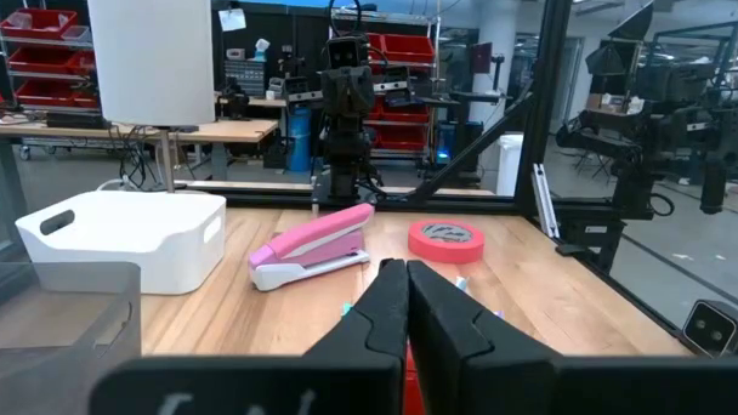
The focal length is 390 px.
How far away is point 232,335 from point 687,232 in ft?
13.071

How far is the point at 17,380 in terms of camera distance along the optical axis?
0.743 feet

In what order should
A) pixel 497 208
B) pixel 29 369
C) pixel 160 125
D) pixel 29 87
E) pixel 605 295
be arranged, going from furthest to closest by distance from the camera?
pixel 29 87
pixel 497 208
pixel 160 125
pixel 605 295
pixel 29 369

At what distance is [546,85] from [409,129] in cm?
403.7

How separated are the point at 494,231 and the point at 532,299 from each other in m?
0.230

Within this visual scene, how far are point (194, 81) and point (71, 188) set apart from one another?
3615 mm

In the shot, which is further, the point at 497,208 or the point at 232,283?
the point at 497,208

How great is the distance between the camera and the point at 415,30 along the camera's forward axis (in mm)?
4894

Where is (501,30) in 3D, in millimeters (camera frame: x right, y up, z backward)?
(1563, 2075, -4606)

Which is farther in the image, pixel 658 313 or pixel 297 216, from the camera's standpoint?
pixel 297 216

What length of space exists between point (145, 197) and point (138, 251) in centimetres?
14.4

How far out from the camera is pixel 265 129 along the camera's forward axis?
2301 mm

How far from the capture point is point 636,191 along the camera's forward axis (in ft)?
2.644

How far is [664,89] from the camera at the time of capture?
72.4 centimetres

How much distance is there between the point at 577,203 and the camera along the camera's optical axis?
83.2 centimetres

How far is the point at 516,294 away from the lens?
1.623ft

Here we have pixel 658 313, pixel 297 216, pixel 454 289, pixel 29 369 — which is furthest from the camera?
pixel 297 216

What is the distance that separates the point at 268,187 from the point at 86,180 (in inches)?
145.07

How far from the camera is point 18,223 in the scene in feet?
1.393

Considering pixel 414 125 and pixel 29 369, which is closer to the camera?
pixel 29 369

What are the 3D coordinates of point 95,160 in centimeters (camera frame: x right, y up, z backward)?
(-300.9, 51.3, -431.1)

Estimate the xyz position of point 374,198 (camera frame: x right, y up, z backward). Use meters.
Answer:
(0.011, 0.018, -0.785)

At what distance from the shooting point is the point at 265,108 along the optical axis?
456.7 cm
